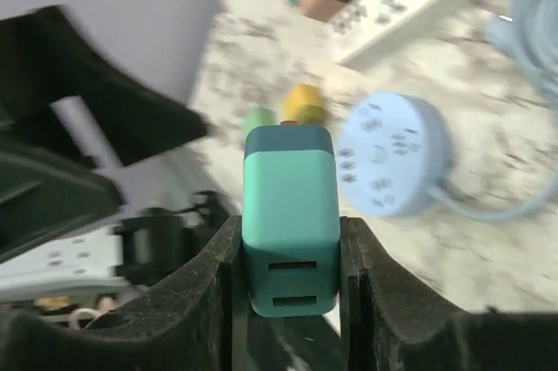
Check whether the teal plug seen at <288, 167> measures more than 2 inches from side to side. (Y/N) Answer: N.
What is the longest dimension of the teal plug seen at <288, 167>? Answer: Approximately 2.2 inches.
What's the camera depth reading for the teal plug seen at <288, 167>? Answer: Approximately 5.4 inches.
